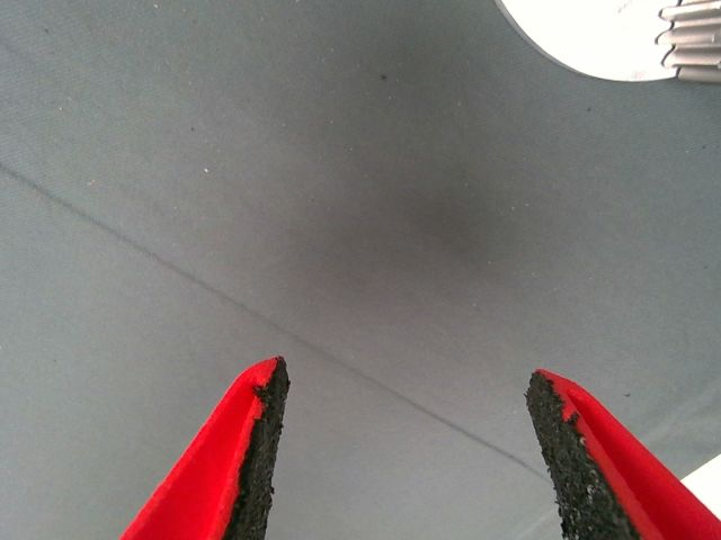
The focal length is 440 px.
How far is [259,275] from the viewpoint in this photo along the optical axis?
0.614 ft

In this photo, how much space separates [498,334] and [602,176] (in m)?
0.082

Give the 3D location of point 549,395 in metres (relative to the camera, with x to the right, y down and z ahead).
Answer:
(0.036, 0.024, 0.088)

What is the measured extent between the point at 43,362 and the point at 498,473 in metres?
0.242

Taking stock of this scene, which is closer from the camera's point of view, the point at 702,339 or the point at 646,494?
the point at 646,494

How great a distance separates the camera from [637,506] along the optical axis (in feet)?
0.203

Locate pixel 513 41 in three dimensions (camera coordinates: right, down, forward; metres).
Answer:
(0.051, -0.083, 0.154)

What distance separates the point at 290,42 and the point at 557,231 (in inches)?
5.10

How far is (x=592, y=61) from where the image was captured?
0.153 metres

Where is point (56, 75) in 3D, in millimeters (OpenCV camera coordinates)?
(-108, -69, 151)

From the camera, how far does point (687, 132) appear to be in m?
0.171

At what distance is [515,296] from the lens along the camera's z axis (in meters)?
0.199

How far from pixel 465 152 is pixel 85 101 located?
0.461ft

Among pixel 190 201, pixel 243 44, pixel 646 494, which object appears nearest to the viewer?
pixel 646 494

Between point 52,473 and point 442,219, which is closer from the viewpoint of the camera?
point 442,219

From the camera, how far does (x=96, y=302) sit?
0.618ft

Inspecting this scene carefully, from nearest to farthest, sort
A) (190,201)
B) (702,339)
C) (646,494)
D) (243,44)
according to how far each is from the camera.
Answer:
(646,494)
(243,44)
(190,201)
(702,339)

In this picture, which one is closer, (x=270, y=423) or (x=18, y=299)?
(x=270, y=423)

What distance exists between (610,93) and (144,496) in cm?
29.9

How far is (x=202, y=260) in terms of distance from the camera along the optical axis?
7.20 inches

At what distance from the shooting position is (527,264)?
0.193 metres

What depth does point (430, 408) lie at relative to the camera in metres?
0.226

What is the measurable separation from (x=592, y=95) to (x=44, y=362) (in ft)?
0.855
